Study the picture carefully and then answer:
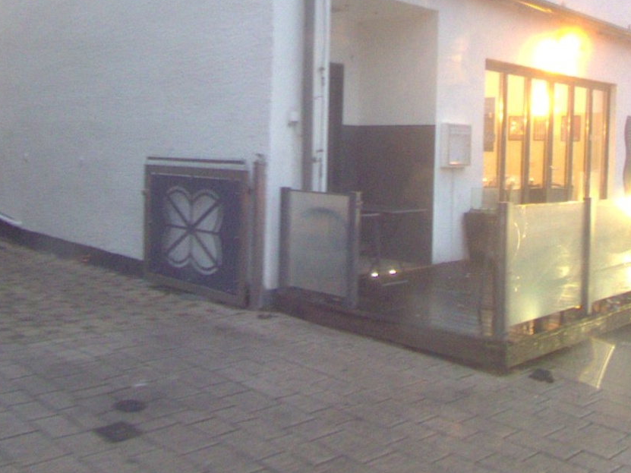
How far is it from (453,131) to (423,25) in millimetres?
1216

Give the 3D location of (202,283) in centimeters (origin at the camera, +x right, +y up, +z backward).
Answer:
(-111, -44, -730)

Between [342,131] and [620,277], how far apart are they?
347cm

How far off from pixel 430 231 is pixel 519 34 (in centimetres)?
301

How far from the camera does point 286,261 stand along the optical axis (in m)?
6.59

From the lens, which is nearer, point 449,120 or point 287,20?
point 287,20

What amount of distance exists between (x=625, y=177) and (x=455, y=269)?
607cm

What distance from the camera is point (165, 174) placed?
25.2ft

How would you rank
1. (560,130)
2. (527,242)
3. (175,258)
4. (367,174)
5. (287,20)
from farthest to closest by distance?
(560,130), (367,174), (175,258), (287,20), (527,242)

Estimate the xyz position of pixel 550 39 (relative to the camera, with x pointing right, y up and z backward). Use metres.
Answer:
(3.19, 2.62, -10.62)

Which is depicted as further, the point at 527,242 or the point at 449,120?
the point at 449,120

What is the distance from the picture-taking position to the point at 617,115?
12747 mm

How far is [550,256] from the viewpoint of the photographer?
575 centimetres

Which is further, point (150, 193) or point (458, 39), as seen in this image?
point (458, 39)

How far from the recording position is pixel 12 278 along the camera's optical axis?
26.4 feet

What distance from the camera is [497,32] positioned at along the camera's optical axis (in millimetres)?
9447

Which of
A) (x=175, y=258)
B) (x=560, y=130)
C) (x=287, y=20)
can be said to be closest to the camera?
(x=287, y=20)

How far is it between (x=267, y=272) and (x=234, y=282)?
1.38 ft

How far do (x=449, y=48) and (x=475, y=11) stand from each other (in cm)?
73

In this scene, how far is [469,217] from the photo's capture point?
9090 mm

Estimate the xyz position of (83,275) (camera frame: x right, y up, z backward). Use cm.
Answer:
(-268, -45, -849)

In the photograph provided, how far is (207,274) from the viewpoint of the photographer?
23.6 feet

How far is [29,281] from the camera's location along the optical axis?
7.82 metres
